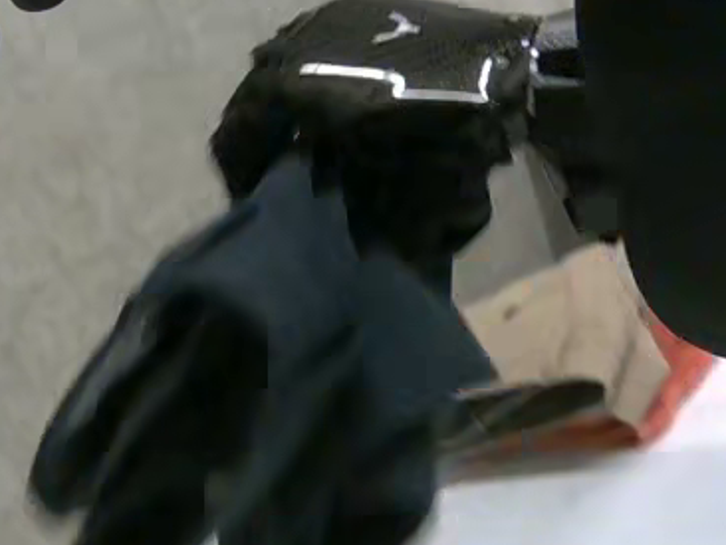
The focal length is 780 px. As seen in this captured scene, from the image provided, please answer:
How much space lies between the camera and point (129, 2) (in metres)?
0.887

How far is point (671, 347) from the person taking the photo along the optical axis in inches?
25.96

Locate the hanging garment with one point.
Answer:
[268, 409]

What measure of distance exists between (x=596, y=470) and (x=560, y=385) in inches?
2.85

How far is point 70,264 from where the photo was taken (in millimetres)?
739

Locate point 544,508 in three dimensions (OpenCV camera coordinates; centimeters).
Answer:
(12.7, 16.7, 57.8)

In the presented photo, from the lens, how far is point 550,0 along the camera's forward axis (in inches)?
85.18

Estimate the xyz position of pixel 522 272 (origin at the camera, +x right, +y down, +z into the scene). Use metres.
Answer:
(0.306, -0.002, 1.567)

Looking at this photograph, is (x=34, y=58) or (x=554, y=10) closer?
(x=34, y=58)

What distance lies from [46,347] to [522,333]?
421mm

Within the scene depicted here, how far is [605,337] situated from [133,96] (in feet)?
1.869

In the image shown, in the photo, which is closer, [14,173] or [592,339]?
[592,339]

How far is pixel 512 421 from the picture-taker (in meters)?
0.598

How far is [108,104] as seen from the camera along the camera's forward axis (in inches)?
32.45

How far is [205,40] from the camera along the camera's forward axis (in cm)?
97.9

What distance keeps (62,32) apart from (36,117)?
0.116 meters

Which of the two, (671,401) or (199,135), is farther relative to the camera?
(199,135)

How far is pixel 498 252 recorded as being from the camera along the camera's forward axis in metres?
1.503
